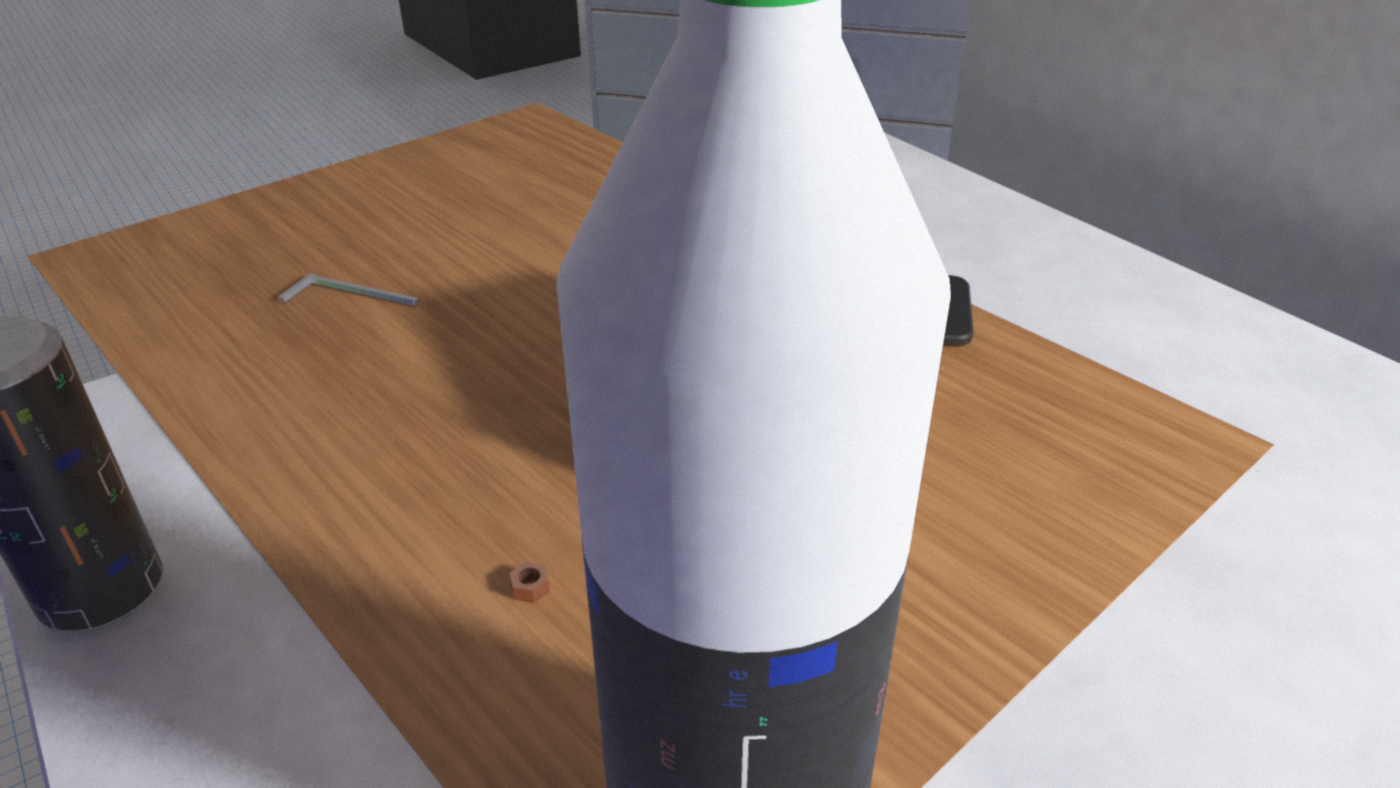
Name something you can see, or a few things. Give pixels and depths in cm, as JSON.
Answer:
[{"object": "nut", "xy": [529, 575], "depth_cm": 47.0}]

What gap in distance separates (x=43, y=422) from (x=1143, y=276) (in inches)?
24.98

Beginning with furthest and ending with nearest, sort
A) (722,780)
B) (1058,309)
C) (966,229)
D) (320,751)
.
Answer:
(966,229) > (1058,309) > (320,751) > (722,780)

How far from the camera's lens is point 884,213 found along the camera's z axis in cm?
20.3

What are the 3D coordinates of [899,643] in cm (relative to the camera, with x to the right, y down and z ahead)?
(8.6, 10.7, 44.2)

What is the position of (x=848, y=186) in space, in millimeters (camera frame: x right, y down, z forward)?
(28, -40, 197)

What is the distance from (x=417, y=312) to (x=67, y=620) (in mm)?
280

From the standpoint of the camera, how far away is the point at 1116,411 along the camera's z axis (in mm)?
573

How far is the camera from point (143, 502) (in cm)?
51.8

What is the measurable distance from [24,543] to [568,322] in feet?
1.053

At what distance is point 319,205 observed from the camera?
0.785 m

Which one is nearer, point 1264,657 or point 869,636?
point 869,636

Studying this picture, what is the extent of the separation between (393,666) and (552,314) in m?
0.281

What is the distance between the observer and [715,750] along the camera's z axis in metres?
0.268

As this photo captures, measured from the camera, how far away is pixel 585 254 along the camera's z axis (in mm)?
216

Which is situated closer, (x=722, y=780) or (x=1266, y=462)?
(x=722, y=780)

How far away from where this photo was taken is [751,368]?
0.197m

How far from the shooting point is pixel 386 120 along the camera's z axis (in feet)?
8.643
